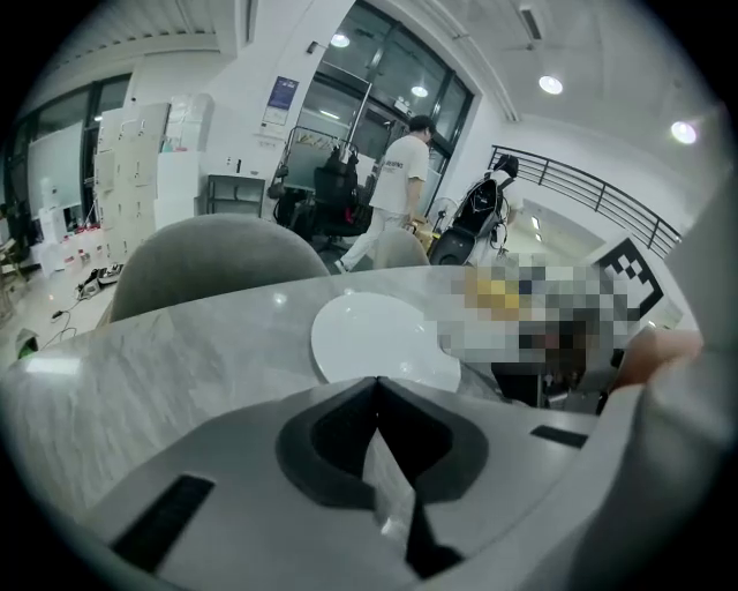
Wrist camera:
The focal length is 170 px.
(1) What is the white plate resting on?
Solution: A marble-patterned table
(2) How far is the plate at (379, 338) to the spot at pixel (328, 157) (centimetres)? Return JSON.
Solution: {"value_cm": 302.7}
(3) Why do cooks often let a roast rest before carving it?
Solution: Resting helps the meat hold on to its juices when it is cut.
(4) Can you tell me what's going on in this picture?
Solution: A gripper's view over a marble-patterned table shows a white plate and a grey chair, with two people in a bright room behind and part of the scene pixelated.
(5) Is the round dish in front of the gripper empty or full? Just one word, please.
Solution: Empty
